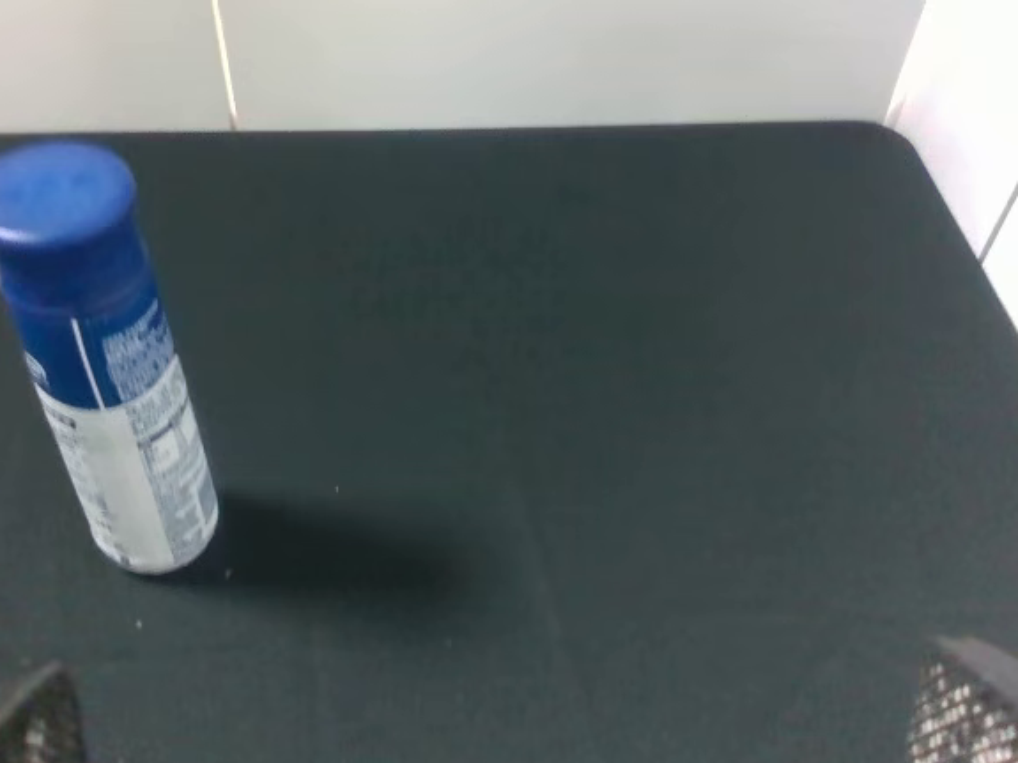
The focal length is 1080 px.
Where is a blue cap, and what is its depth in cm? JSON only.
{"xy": [48, 204], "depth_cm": 32.5}
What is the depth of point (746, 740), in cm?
41.7
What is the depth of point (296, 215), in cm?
61.3
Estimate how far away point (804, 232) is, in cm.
61.7
